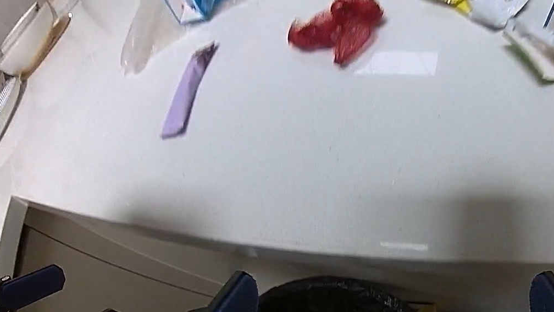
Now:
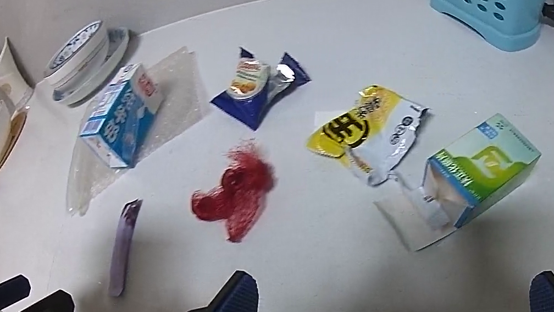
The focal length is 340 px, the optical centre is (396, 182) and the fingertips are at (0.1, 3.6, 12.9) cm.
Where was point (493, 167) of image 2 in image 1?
out of view
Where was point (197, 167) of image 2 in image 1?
[291, 12]
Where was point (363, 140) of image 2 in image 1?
out of view
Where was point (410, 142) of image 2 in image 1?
[524, 0]
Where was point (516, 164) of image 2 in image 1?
out of view
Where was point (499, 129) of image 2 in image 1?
out of view
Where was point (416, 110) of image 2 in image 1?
out of view
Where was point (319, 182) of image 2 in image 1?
[436, 23]
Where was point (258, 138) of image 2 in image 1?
out of view
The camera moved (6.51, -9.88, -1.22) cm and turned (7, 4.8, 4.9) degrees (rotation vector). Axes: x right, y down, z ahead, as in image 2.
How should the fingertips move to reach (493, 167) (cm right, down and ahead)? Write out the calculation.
In image 1: out of view, so can't triangulate
Depth ≈ 22.8 cm
Right of the camera ≈ 6.7 cm
Down from the camera ≈ -1.0 cm
From the fingertips = (right, down, depth) - fingertips = (6.7, -1.0, 22.8) - (0.1, 3.6, 12.9) = (6.6, -4.6, 9.9) cm
Would closing now pinch that exact spot? no
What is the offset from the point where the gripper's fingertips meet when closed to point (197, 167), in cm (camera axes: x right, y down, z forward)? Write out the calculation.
In image 1: (291, 12)
Lens distortion: too large to triangulate
Depth ≈ 29.6 cm
Right of the camera ≈ -19.8 cm
Down from the camera ≈ -1.5 cm
From the fingertips = (right, down, depth) - fingertips = (-19.8, -1.5, 29.6) - (0.1, 3.6, 12.9) = (-19.9, -5.1, 16.7) cm
Would closing now pinch that exact spot? no
